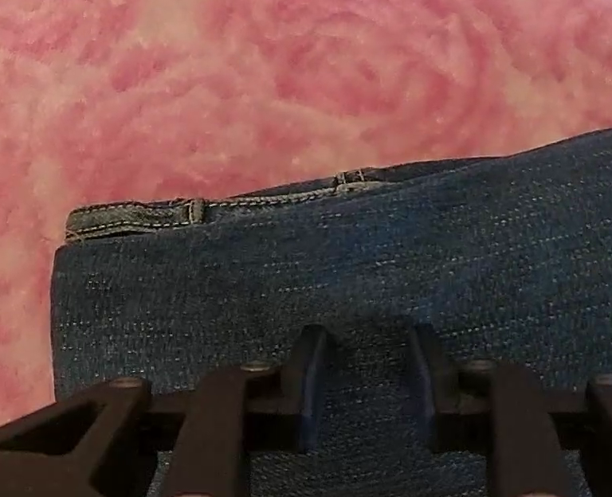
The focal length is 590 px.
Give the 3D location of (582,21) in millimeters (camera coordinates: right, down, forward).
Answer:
(118, -98, 223)

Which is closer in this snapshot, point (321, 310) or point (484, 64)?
point (321, 310)

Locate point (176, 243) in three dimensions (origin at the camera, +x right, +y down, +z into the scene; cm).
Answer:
(-3.8, -0.1, 17.0)

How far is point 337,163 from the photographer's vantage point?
212mm

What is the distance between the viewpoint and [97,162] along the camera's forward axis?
0.22 metres

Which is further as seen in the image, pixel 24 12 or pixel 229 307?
pixel 24 12

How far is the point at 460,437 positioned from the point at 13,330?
17.2 cm

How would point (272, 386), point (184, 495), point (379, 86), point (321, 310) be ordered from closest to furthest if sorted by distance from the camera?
point (184, 495) → point (272, 386) → point (321, 310) → point (379, 86)

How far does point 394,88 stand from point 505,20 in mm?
60

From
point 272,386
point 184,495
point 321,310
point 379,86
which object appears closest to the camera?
point 184,495

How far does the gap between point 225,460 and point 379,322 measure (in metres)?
0.09

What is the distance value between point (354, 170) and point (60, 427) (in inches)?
5.58

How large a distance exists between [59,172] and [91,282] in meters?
0.07

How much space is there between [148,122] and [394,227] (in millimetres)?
109

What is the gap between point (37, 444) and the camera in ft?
0.27

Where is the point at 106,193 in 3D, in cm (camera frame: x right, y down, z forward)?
(-7.5, -2.0, 21.3)

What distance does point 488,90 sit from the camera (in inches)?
8.53

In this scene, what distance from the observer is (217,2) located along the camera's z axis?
23.2 cm

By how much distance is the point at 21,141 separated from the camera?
0.724ft

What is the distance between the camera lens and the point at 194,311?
163 millimetres

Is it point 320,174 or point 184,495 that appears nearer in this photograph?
point 184,495

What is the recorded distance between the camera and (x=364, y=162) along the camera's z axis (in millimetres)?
212

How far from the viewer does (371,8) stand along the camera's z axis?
0.23m
